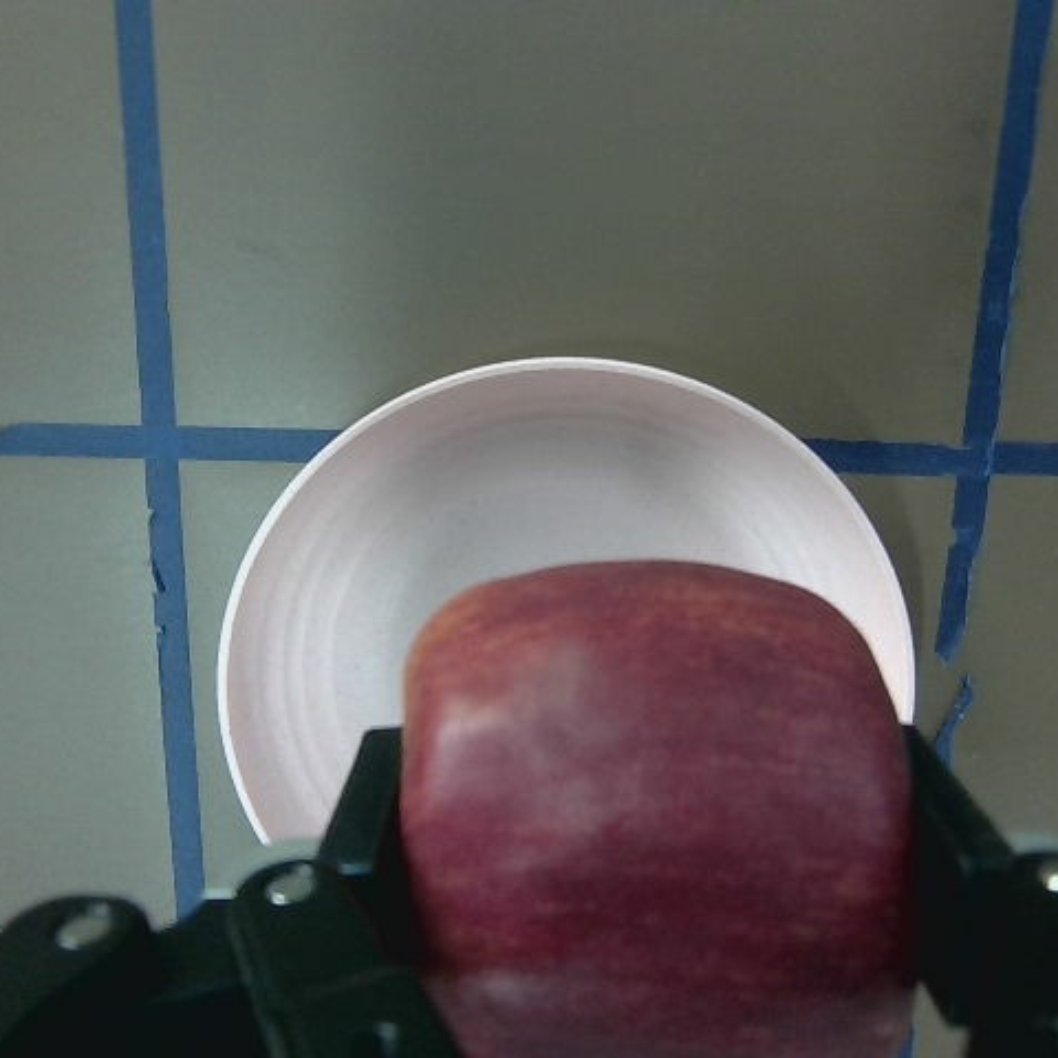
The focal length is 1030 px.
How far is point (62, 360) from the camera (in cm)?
29.7
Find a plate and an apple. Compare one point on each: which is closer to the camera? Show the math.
Plate: pixel (521, 463), depth: about 29.6 cm
Apple: pixel (660, 781), depth: about 12.1 cm
Depths: 12.1 < 29.6
Answer: apple
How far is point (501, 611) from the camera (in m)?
0.14
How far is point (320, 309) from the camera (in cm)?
29.4
